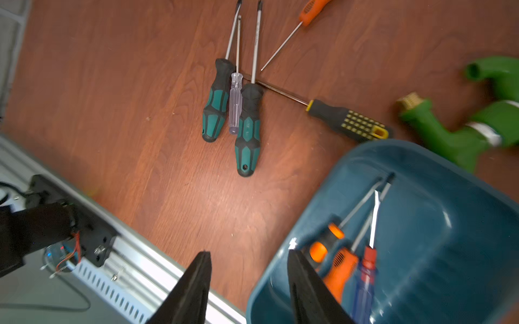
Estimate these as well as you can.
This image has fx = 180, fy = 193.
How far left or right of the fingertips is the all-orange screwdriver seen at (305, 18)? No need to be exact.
I'd say 6 centimeters to the right.

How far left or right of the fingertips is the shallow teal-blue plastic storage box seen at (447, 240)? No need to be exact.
I'd say 21 centimeters to the right.

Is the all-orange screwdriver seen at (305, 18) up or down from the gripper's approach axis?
In the end effector's frame, the vertical direction toward the all-orange screwdriver seen at (305, 18) is up.

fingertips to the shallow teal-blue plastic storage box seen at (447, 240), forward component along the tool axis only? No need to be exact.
The shallow teal-blue plastic storage box seen at (447, 240): 8 centimeters.

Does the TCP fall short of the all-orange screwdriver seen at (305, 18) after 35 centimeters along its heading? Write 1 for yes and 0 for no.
0

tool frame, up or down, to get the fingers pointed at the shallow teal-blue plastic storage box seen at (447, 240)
For pointing at the shallow teal-blue plastic storage box seen at (447, 240), the required vertical shift in the gripper's frame is down.

